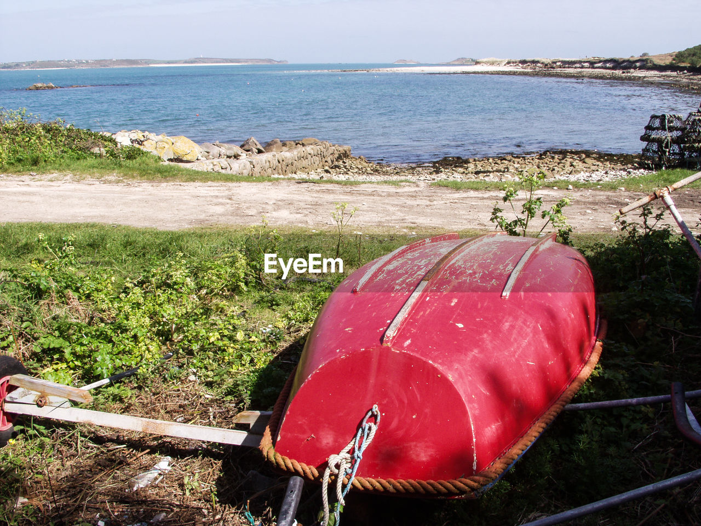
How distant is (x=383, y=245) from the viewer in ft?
25.2

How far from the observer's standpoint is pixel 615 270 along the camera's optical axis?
5828mm

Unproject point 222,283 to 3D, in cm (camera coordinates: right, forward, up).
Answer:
(-139, 564, -22)

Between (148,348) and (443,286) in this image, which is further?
(148,348)

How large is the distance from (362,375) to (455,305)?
0.82 meters

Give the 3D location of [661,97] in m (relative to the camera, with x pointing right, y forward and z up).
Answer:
(28.14, 47.00, 14.95)

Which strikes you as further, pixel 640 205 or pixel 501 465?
pixel 640 205

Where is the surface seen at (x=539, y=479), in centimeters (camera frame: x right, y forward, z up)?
(114, 312, -130)

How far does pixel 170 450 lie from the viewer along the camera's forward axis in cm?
364

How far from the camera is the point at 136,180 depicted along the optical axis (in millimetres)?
13336

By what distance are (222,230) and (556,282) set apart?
6344mm

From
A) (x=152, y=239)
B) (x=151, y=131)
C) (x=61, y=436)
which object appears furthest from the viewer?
(x=151, y=131)

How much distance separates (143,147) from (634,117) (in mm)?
32282

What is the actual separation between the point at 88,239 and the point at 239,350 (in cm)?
418

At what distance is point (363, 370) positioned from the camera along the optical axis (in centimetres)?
272

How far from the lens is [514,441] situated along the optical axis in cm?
283

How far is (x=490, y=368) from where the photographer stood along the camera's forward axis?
9.37ft

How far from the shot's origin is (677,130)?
58.9 feet

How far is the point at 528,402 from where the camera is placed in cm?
299

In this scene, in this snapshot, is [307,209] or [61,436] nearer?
[61,436]

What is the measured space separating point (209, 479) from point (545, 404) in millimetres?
2174

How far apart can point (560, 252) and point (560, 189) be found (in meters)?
9.50

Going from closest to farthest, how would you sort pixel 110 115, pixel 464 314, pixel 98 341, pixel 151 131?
pixel 464 314 < pixel 98 341 < pixel 151 131 < pixel 110 115
